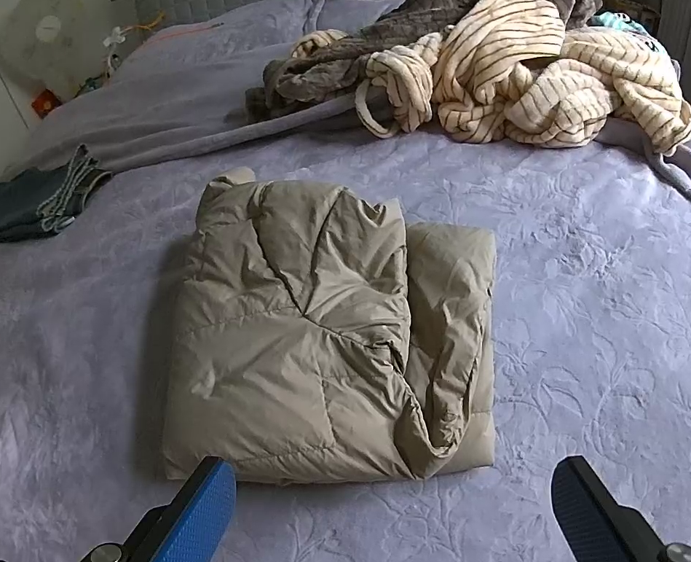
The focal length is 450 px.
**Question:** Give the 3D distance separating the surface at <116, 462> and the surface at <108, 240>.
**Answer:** Straight line: 38.5cm.

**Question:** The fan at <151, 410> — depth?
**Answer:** I can't find the fan in this picture.

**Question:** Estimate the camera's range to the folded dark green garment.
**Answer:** Around 77.1cm.

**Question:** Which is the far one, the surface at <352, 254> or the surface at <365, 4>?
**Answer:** The surface at <365, 4>, by depth.

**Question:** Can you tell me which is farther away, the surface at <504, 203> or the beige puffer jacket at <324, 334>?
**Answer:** It would be the surface at <504, 203>.

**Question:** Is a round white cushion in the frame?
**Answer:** No

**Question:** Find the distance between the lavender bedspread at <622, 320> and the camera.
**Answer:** Around 40.9cm.

